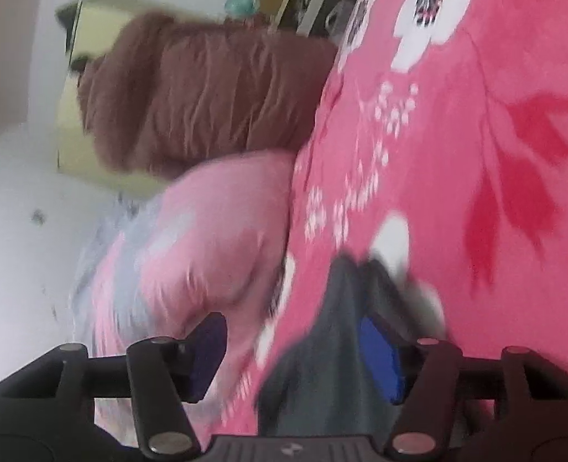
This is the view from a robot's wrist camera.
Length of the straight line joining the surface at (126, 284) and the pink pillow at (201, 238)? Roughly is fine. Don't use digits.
Twenty-one centimetres
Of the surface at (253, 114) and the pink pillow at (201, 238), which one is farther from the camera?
The surface at (253, 114)
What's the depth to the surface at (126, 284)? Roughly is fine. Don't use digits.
Seventy-nine centimetres
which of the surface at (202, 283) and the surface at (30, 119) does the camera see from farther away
The surface at (30, 119)
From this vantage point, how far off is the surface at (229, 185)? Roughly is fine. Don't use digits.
Eighty-seven centimetres
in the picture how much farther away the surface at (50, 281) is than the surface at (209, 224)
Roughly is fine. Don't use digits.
One hundred three centimetres
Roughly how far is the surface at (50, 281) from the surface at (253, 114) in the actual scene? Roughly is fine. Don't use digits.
One hundred forty-seven centimetres
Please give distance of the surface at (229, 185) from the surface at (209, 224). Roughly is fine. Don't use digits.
Fourteen centimetres
